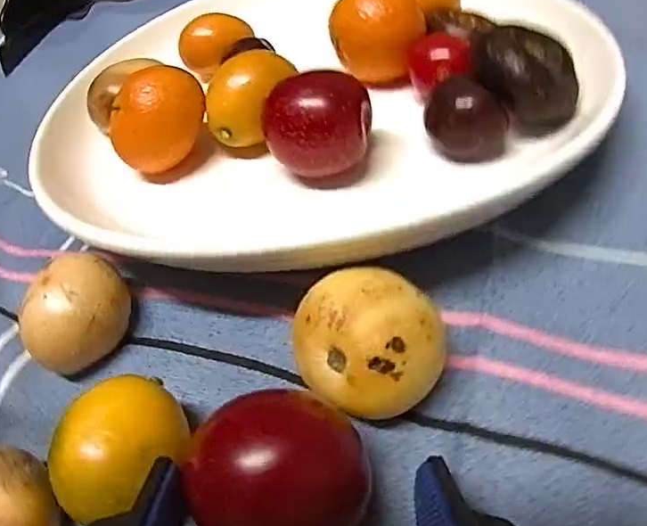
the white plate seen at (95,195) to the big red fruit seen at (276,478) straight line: 16.0 centimeters
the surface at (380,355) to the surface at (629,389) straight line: 7.1 centimeters
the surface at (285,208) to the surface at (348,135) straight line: 3.5 centimeters
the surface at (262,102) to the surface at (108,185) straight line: 7.7 centimeters
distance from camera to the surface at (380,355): 12.2 centimeters
